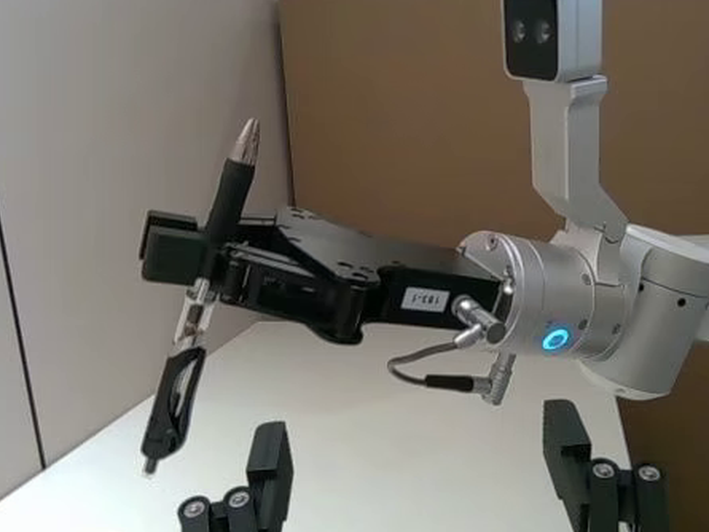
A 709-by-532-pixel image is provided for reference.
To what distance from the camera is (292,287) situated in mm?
237

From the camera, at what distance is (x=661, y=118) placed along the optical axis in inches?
31.57

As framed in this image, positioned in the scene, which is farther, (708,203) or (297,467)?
(708,203)

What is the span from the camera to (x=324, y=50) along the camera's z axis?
0.985m

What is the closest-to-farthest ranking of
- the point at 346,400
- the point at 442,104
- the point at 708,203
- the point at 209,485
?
the point at 209,485 → the point at 346,400 → the point at 708,203 → the point at 442,104

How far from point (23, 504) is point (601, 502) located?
52.5 centimetres

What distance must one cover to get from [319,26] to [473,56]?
0.259m

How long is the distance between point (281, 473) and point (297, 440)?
454 mm

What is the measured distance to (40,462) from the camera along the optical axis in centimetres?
58.8

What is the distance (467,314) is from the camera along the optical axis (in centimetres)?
26.5

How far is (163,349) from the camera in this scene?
0.766 metres

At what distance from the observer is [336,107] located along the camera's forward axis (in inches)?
39.26

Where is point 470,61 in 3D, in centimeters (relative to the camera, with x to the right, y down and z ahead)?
(17.0, -29.9, 89.2)

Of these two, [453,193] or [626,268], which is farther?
[453,193]

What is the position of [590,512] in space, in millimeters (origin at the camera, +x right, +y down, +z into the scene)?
(57, 59, 152)

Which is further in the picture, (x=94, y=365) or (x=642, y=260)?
(x=94, y=365)

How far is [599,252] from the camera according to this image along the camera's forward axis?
302mm

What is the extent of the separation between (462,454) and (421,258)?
344 mm

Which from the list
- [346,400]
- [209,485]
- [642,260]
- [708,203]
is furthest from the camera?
[708,203]

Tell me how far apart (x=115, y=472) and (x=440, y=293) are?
0.436m

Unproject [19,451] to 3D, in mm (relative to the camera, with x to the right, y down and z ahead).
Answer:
(-286, 159, 564)

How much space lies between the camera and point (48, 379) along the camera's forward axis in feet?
1.948

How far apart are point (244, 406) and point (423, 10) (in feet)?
2.003
